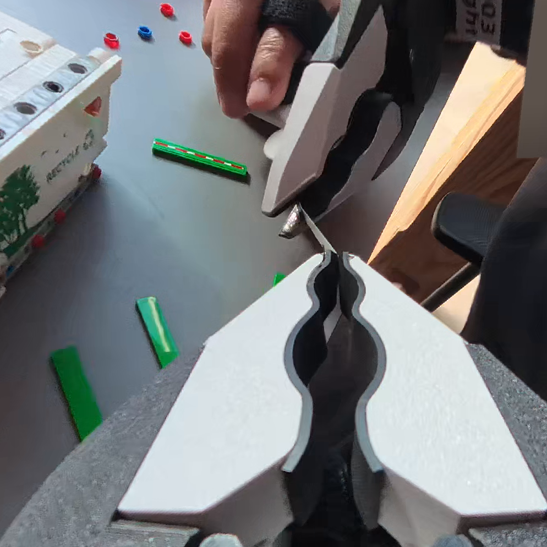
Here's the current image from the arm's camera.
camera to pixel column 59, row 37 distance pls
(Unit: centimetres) Approximately 27.3 cm
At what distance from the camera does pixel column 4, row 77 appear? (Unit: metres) Approximately 0.165 m
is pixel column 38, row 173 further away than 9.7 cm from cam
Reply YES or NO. YES
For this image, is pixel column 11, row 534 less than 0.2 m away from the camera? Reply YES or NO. YES
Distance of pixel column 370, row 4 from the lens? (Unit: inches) Approximately 7.5 in
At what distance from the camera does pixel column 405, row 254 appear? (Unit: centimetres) Approximately 93.8 cm
